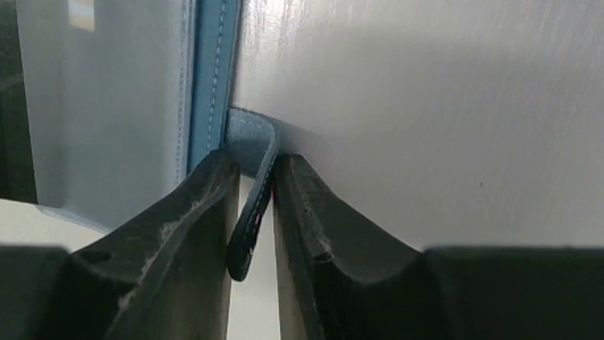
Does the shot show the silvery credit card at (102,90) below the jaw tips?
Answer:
No.
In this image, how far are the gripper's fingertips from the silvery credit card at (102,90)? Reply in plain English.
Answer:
Looks like 5 centimeters.
